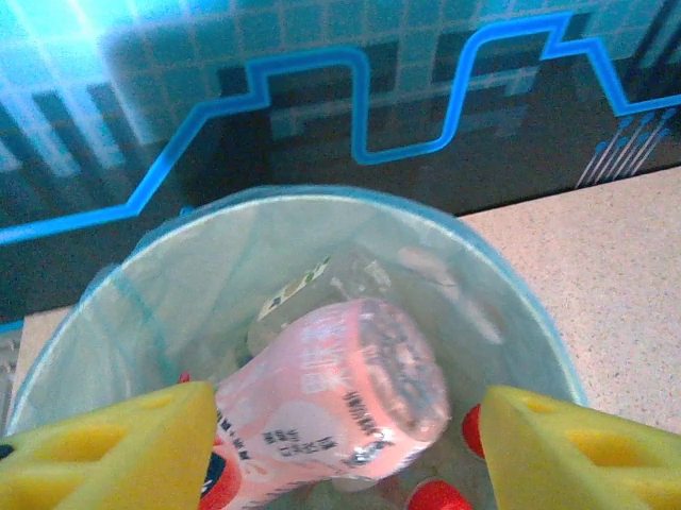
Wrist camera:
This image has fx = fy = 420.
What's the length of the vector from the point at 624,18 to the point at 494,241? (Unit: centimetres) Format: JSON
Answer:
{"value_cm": 30.3}
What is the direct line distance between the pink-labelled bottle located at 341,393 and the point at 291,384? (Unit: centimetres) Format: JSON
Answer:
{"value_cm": 2.0}
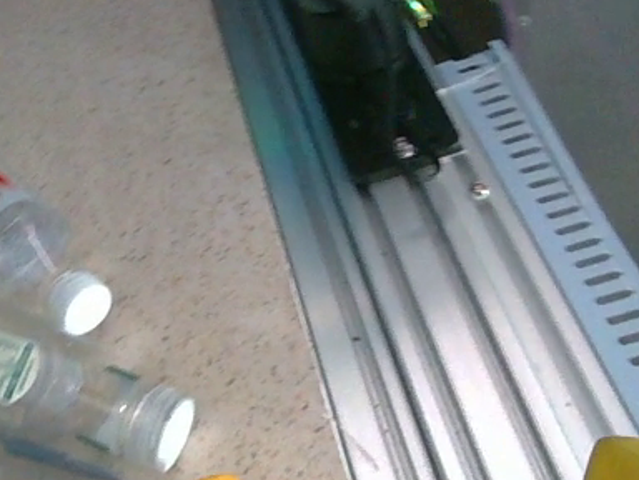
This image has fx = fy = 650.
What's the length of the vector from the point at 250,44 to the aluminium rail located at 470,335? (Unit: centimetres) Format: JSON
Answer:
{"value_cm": 27.4}
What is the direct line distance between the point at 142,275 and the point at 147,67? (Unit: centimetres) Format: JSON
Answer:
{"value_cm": 18.1}
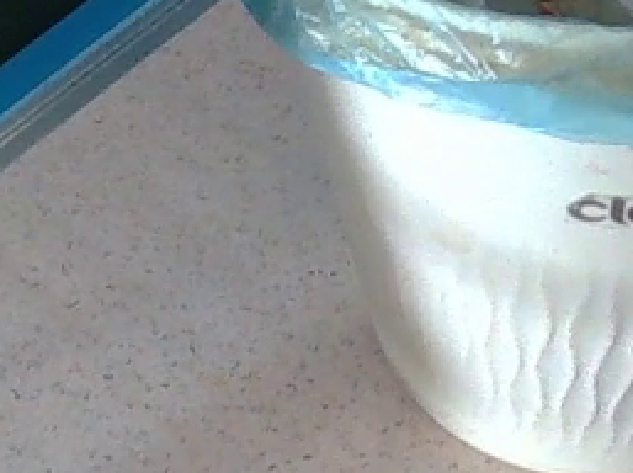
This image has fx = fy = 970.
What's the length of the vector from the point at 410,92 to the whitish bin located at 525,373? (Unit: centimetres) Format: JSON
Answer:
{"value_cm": 16.5}
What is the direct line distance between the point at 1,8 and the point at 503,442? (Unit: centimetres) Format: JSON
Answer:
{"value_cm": 48.8}
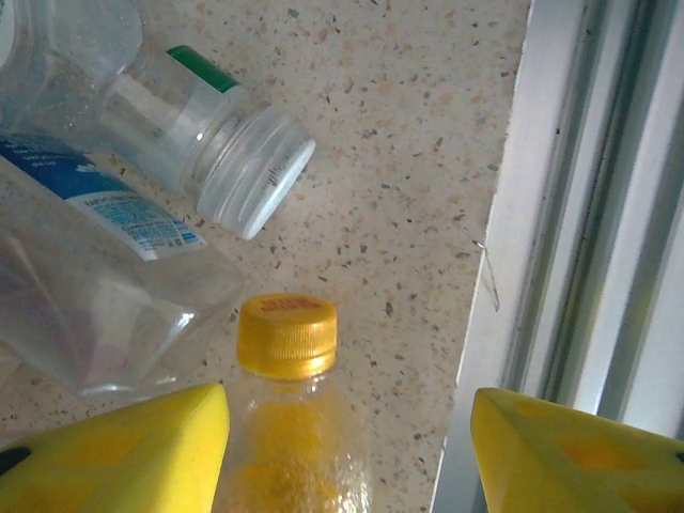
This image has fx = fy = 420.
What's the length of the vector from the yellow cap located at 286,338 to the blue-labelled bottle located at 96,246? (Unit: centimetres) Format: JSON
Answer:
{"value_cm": 5.8}
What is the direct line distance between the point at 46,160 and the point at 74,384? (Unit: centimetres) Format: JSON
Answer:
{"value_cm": 6.6}
